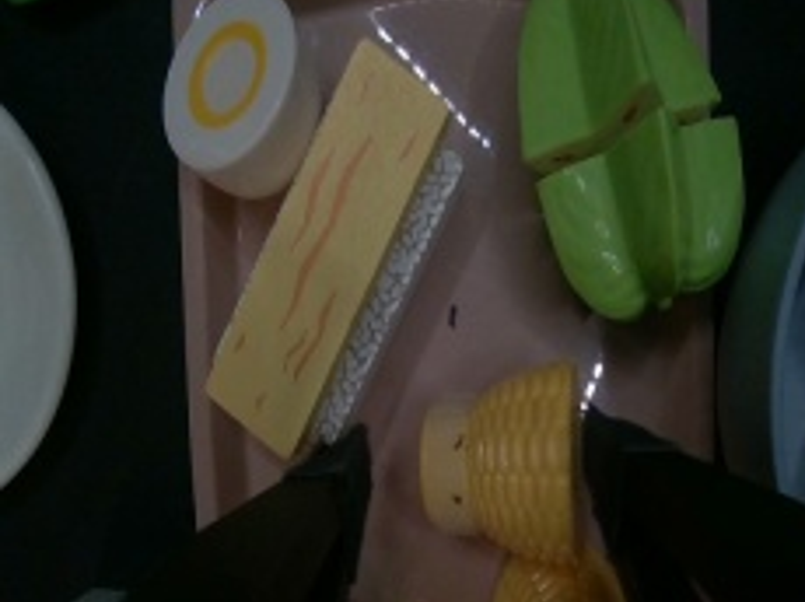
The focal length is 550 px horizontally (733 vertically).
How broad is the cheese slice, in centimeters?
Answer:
Around 2.8 cm, I'd say.
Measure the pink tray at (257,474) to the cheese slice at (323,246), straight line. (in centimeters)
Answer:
About 6.6 cm.
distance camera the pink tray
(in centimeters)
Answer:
The pink tray sits about 17.6 cm away.
